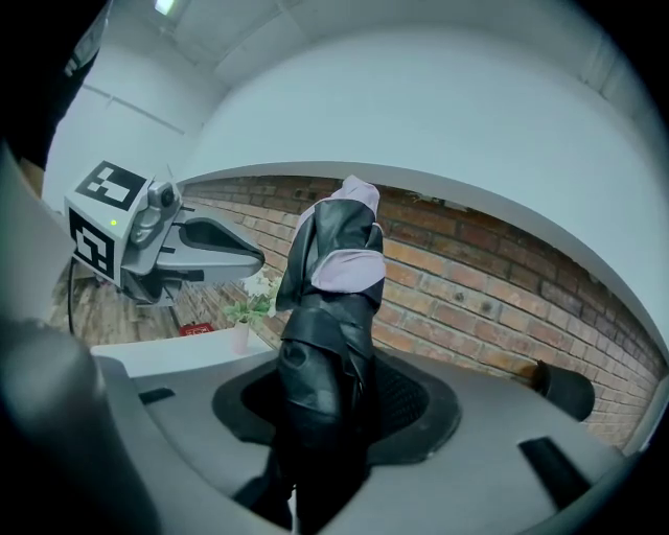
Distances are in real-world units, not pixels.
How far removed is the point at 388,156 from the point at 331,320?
402mm

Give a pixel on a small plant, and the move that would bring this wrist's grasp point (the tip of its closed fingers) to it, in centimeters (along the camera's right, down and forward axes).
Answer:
(248, 306), offset (-27.7, 7.3, 36.6)

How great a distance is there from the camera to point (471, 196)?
27.8cm

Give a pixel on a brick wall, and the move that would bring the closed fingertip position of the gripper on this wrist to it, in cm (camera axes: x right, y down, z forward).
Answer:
(471,281), offset (37.1, -1.8, 23.3)

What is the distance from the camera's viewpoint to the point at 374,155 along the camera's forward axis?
33.6 centimetres

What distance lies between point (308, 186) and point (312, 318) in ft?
2.004

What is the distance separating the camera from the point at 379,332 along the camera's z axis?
429 millimetres

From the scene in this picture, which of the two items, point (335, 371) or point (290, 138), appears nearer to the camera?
point (335, 371)

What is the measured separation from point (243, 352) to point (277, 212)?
22.51 inches

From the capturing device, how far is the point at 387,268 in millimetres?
439

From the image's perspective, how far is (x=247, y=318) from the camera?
463 millimetres

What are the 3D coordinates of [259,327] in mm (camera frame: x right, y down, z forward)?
(-321, 255, 616)

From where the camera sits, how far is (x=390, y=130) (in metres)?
0.323

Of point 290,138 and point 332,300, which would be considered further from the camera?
point 290,138

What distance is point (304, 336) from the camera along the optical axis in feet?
0.276

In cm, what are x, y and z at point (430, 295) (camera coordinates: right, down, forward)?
(25.7, 7.3, 38.4)

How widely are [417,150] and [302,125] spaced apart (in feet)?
1.394

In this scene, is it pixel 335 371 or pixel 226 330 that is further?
pixel 226 330

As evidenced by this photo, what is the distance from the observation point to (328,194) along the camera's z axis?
0.539m

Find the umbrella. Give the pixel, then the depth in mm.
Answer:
(328, 304), 96 mm

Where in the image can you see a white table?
(168, 353)
